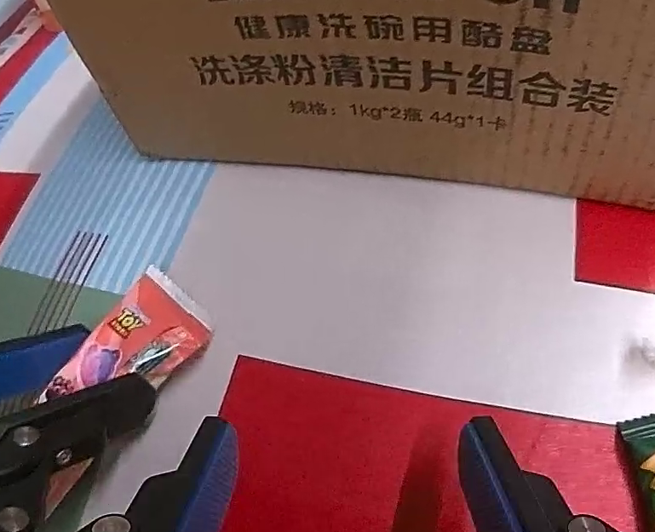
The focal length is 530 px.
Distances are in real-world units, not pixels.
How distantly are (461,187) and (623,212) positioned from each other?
0.062 metres

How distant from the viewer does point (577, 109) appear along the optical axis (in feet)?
0.450

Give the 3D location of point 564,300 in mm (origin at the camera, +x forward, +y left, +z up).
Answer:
(158, -77, -11)

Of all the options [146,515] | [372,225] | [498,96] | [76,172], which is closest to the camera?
[146,515]

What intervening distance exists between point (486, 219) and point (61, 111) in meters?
0.242

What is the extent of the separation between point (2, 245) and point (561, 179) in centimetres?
24.8

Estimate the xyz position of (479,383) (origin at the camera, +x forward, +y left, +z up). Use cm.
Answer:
(15.0, -4.5, -3.5)

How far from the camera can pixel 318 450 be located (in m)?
0.149

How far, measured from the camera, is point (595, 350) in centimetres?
14.7

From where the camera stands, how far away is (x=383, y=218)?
187mm

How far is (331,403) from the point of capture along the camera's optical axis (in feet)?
0.510

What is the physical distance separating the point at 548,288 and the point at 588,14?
0.088m

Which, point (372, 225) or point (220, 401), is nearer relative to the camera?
point (220, 401)

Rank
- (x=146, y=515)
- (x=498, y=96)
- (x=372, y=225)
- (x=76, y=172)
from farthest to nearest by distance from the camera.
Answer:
(x=76, y=172), (x=372, y=225), (x=498, y=96), (x=146, y=515)

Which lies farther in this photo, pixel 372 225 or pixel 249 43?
pixel 372 225

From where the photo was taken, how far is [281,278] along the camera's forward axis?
182 millimetres

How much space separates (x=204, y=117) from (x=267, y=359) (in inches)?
3.63

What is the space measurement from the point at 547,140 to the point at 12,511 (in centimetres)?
17.6

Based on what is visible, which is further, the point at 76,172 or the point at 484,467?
the point at 76,172

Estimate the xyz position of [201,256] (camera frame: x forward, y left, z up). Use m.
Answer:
(0.194, 0.047, 0.004)

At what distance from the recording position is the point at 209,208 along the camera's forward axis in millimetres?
205

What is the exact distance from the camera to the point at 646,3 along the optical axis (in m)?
0.099

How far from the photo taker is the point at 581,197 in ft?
0.569
